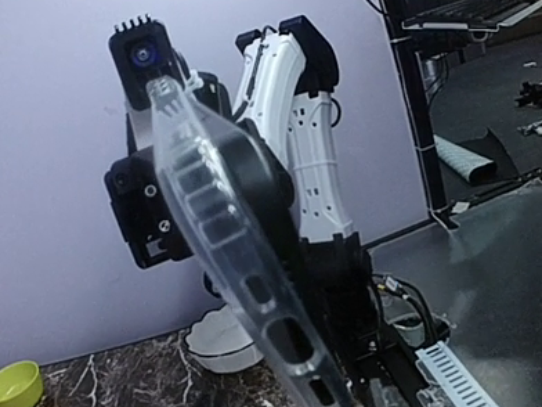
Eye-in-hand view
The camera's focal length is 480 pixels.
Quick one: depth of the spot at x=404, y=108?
82.9 centimeters
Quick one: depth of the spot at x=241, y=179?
7.8 centimeters
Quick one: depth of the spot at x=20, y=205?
79.1 centimeters
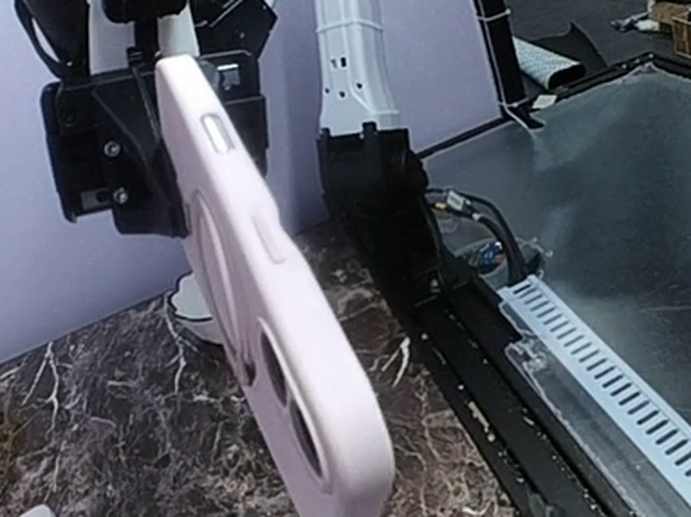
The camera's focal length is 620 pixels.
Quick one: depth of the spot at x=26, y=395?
65.8 centimeters
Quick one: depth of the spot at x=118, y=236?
78.1 centimeters
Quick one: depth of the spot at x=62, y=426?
58.8 centimeters
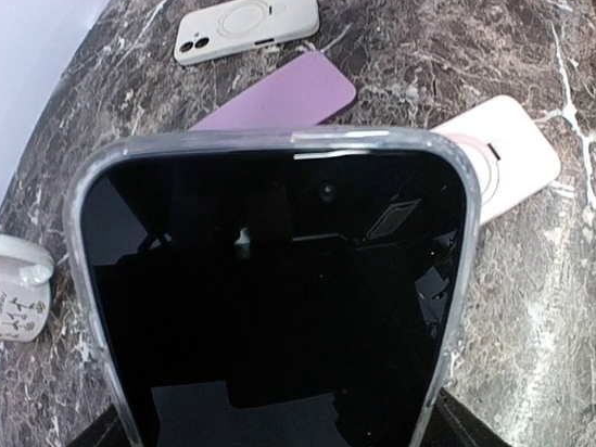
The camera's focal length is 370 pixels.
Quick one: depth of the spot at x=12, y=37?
35.6 centimeters
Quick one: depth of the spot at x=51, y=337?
29.4 centimeters
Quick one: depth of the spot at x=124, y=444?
6.9 centimeters
